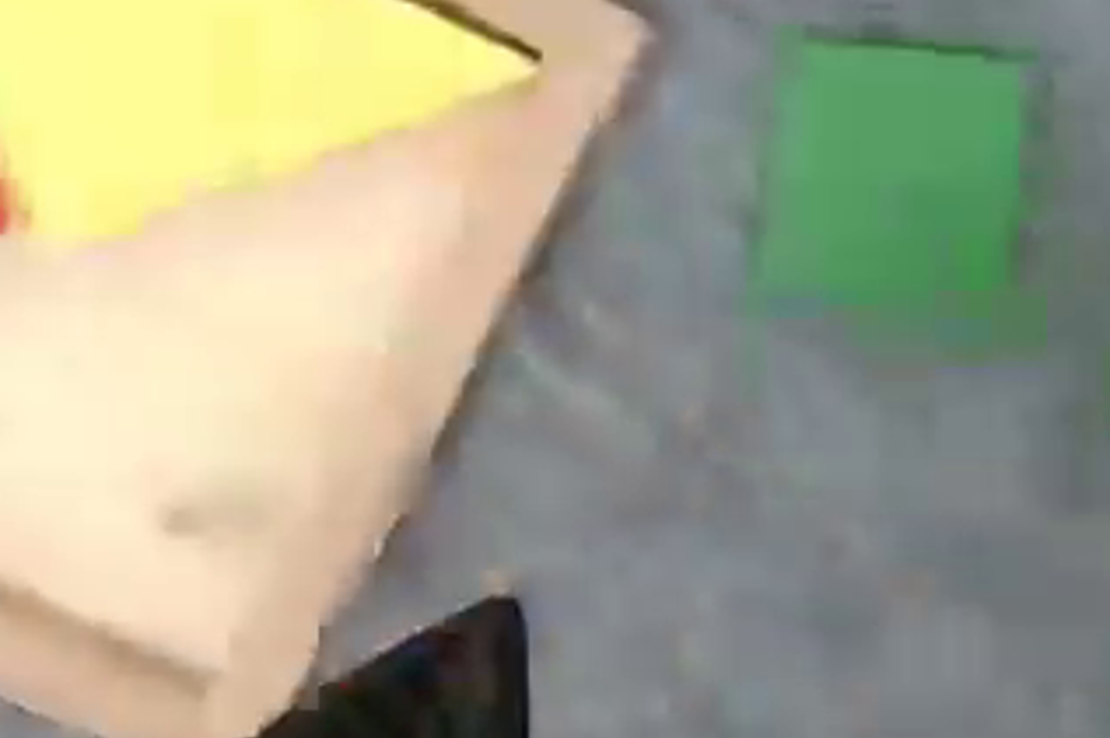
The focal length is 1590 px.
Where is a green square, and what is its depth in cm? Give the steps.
Pixel: (887, 176)
Edges: (892, 342), (920, 42)
Size in pixels = sqrt((920 - 892)**2 + (342 - 42)**2) = 301 px
True size ~ 4.6 cm
Distance = focal length * true size / size in pixels = 1590 * 4.6 / 301 = 24.3 cm
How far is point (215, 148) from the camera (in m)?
0.213
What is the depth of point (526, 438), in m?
0.239
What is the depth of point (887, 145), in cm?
22.3
